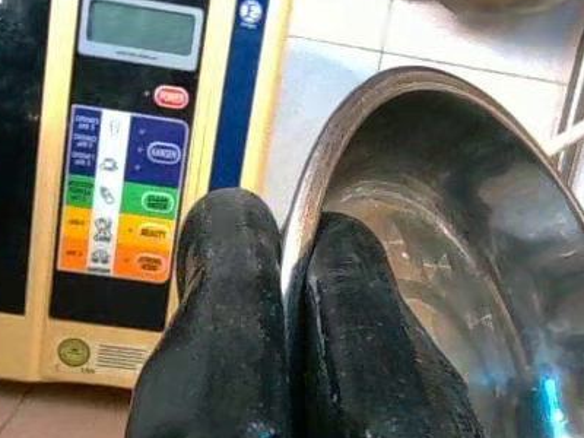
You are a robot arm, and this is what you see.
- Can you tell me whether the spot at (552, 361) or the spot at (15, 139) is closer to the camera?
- The spot at (552, 361)
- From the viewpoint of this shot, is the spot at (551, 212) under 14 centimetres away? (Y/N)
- N
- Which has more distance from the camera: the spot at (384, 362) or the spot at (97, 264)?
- The spot at (97, 264)
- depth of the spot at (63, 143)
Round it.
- 32 centimetres
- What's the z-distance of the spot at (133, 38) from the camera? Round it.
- 31 centimetres
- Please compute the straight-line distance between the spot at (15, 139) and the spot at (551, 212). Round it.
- 27 centimetres
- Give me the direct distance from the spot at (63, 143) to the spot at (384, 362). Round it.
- 29 centimetres
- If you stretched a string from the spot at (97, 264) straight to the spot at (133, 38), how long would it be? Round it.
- 13 centimetres
